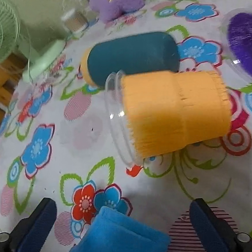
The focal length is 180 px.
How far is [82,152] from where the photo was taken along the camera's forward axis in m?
0.20

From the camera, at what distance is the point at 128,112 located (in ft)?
0.36

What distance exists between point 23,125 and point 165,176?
309 mm

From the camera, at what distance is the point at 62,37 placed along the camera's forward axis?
523 mm

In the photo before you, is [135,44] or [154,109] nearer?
[154,109]

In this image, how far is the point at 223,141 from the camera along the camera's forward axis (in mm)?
135

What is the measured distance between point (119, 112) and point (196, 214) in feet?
0.26

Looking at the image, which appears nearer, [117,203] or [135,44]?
[117,203]

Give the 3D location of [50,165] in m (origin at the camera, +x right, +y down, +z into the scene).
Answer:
(-0.100, 0.050, 0.217)

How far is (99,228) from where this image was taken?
3.45 inches

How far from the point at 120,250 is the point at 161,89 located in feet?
0.32

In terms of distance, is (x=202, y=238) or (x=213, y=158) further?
(x=213, y=158)

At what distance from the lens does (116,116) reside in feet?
0.36

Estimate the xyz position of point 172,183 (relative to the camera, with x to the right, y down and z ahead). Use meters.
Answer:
(0.039, 0.046, 0.137)

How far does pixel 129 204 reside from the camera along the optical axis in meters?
0.14

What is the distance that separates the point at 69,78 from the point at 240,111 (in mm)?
287

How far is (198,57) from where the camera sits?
7.83 inches
